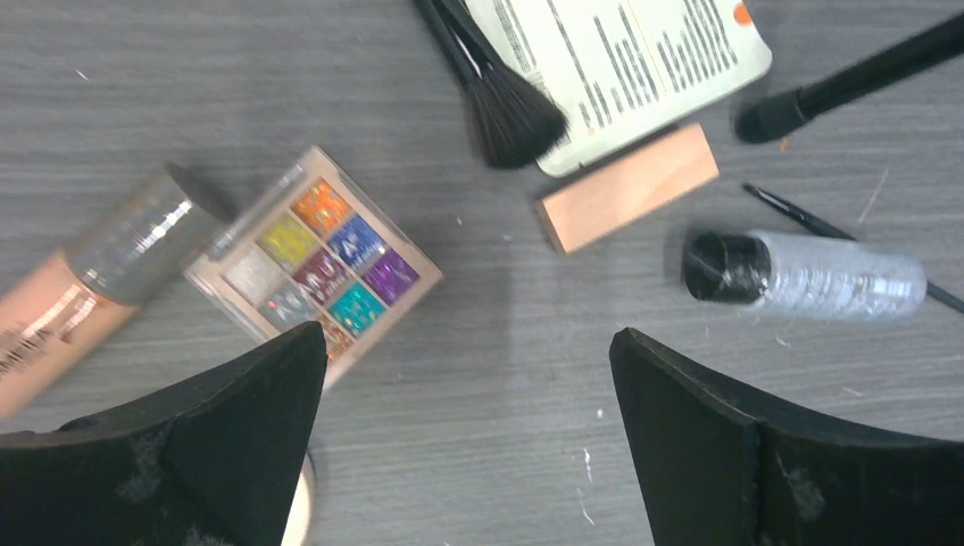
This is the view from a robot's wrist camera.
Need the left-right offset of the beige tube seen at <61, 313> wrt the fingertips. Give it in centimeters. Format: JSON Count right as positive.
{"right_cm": -13.7}
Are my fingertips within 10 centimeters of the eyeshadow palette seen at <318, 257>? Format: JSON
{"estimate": true}
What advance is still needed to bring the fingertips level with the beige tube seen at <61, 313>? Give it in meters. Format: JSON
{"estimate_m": 0.015}
